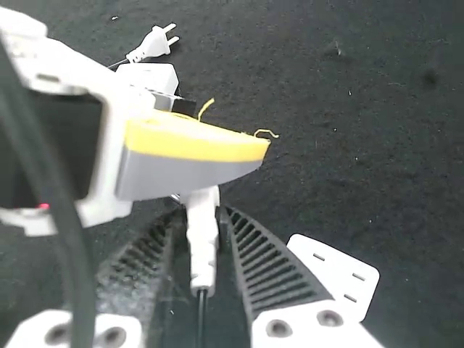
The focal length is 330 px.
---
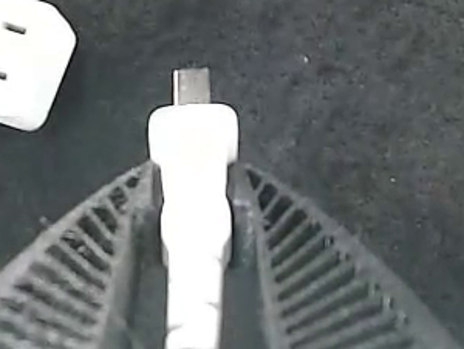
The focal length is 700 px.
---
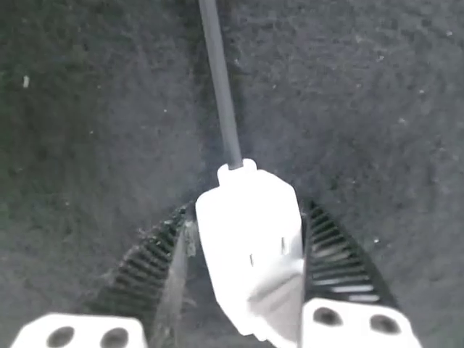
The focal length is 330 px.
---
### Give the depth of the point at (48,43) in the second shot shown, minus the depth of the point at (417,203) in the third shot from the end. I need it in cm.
-4.2 cm

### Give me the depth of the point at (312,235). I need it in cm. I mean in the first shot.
20.6 cm

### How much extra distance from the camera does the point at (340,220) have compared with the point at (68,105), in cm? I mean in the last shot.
2.1 cm

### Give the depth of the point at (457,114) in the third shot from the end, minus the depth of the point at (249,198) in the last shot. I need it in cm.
15.1 cm

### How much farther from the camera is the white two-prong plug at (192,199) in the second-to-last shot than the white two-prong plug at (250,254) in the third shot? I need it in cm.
2.6 cm

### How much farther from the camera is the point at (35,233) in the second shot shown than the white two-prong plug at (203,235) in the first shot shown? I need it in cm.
6.6 cm

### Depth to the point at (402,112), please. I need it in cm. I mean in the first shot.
25.2 cm

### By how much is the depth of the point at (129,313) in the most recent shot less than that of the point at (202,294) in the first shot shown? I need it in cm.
3.0 cm

